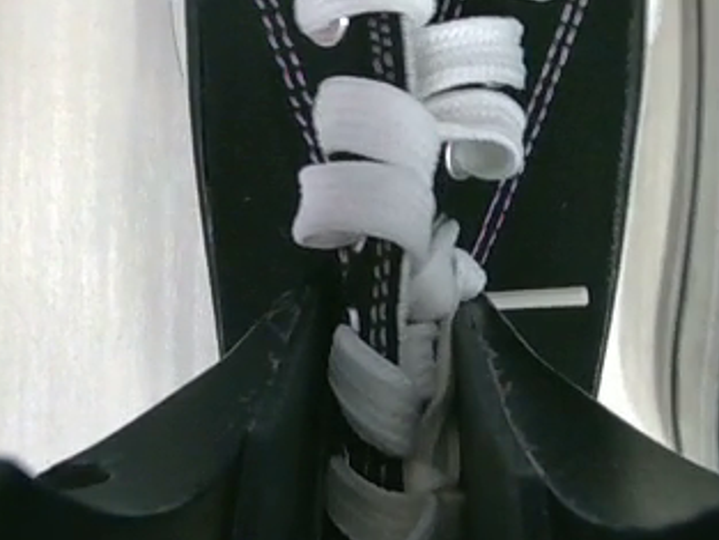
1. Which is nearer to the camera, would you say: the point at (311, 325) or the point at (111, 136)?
the point at (311, 325)
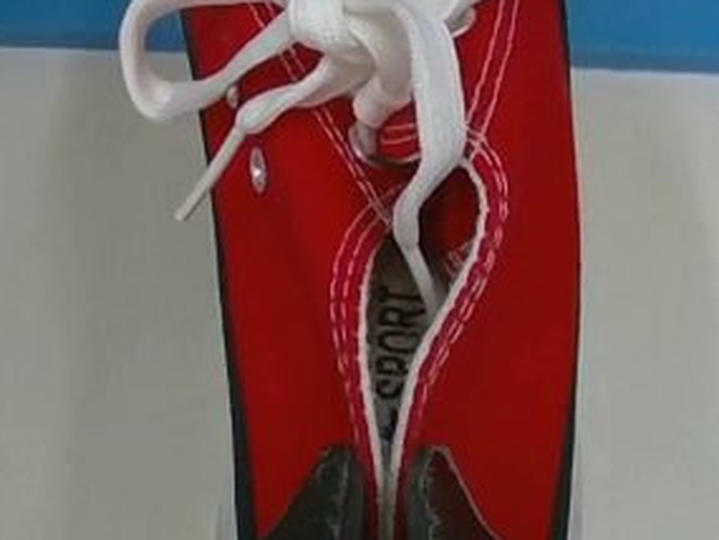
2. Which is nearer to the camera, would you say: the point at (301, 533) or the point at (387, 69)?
the point at (301, 533)
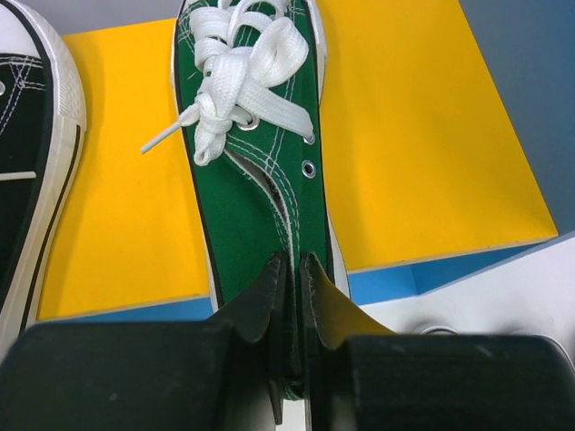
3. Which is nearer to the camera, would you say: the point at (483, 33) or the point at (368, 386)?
the point at (368, 386)
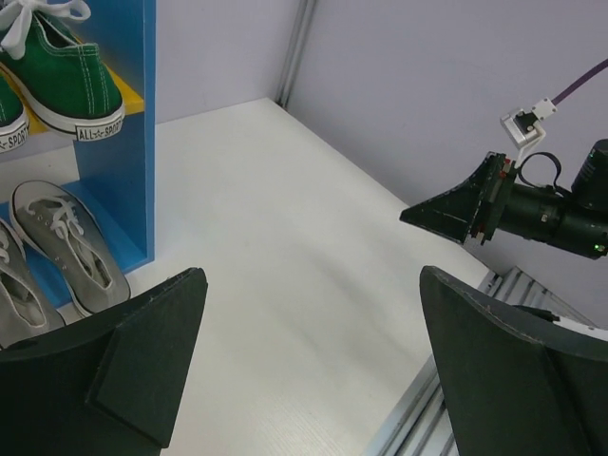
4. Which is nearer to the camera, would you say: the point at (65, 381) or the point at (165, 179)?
the point at (65, 381)
